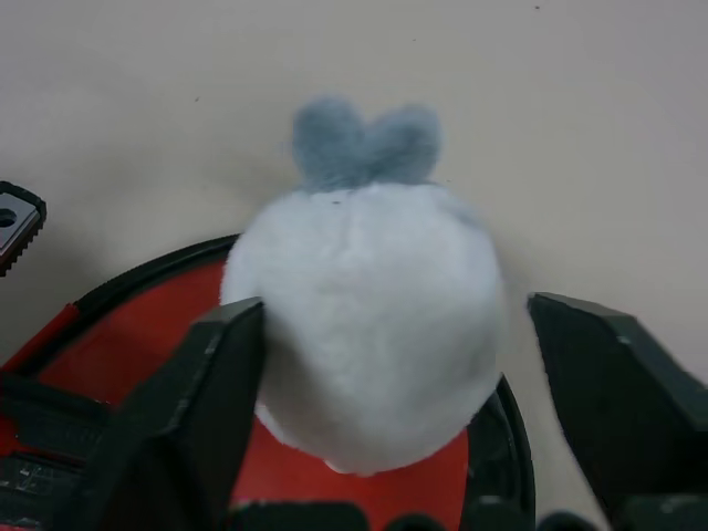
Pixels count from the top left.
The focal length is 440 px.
Find the depth of the spot at (340, 451). I'd say 96mm.
Find the depth of the fluffy white pompom near (366, 321). I'd say 86mm.
Find the depth of the spot at (329, 229). I'd say 91mm.
Find the depth of the spot at (63, 371). I'd say 151mm.
Find the depth of the spot at (165, 379). I'd say 64mm.
Find the depth of the spot at (406, 186). I'd say 94mm.
Along the camera's optical axis, how much farther is the spot at (100, 285) than the spot at (329, 218)? 87mm, approximately.
Estimate, in the real 3D scene, the distance from the spot at (406, 186) to the fluffy white pompom near (366, 321). Somewhere around 31mm.
